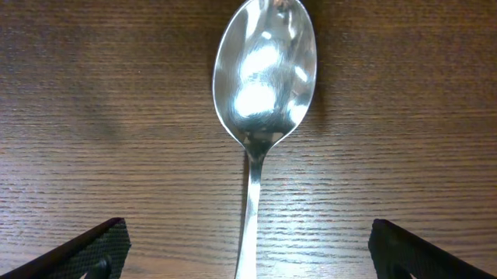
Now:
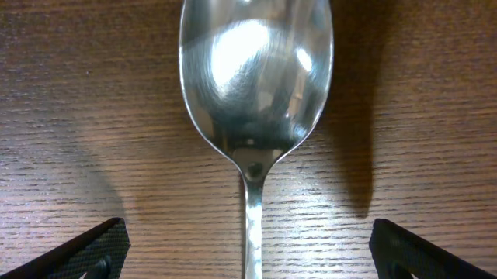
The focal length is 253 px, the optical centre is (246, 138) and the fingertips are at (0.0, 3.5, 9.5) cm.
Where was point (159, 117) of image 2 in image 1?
[189, 107]
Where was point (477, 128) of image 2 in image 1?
[414, 128]
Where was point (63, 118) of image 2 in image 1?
[114, 104]
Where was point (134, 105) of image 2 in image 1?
[171, 97]
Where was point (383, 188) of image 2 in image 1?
[350, 171]
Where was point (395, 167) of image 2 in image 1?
[359, 154]
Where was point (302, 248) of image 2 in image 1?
[288, 218]
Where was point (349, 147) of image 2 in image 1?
[326, 138]
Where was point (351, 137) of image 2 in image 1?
[327, 130]
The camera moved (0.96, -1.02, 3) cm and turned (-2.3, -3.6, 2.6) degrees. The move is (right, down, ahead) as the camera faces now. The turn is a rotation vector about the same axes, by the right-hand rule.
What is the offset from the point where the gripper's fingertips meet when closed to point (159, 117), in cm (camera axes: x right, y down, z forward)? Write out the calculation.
In image 1: (189, 107)
Lens distortion: small
Without the rotation = (189, 107) rotated by (2.3, 3.6, -2.6) degrees = (204, 99)
Parallax in x = 204 - 159 = 45 px
Pixels from centre = 204 - 246 = -42 px
Depth = (focal length * move right - pixels from centre * move ahead) / parallax = (253 * 0.96 - (-42) * 3) / 45 = (242.88 - (-126)) / 45 = 368.88 / 45 = 8.2 cm
Right of the camera = (x - centre x) * depth / focal length = (159 - 246) * 8.2 / 253 = -2.8 cm
Down from the camera = (y - centre y) * depth / focal length = (117 - 138) * 8.2 / 253 = -0.7 cm
Offset = (right, down, depth) - fingertips = (-2.8, -0.7, 8.2) - (0.0, 3.5, 9.5) = (-2.8, -4.2, -1.3) cm
Between the fingers? no
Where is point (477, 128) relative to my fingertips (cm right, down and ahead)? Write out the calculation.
In image 1: (414, 128)
Lens distortion: small
Without the rotation = (414, 128) rotated by (2.3, 3.6, -2.6) degrees = (438, 109)
Parallax in x = 438 - 477 = -39 px
Pixels from centre = 438 - 246 = 192 px
Depth = (focal length * move right - pixels from centre * move ahead) / parallax = (253 * 0.96 - 192 * 3) / (-39) = (242.88 - 576) / (-39) = -333.12 / (-39) = 8.5 cm
Right of the camera = (x - centre x) * depth / focal length = (477 - 246) * 8.5 / 253 = 7.8 cm
Down from the camera = (y - centre y) * depth / focal length = (128 - 138) * 8.5 / 253 = -0.3 cm
Offset = (right, down, depth) - fingertips = (7.8, -0.3, 8.5) - (0.0, 3.5, 9.5) = (7.8, -3.8, -1.0) cm
Between the fingers? no
